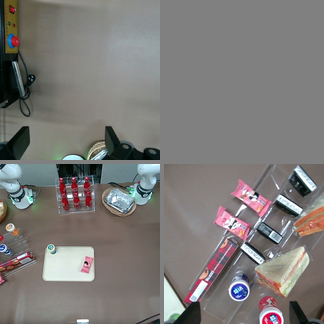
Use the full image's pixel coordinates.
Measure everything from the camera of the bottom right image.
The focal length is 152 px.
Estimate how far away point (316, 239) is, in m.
0.555
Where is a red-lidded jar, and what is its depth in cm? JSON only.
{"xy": [271, 316], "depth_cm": 33.9}
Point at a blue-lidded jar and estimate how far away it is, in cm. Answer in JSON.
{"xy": [239, 289], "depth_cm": 39.4}
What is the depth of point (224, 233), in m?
0.540
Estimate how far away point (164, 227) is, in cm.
53.4
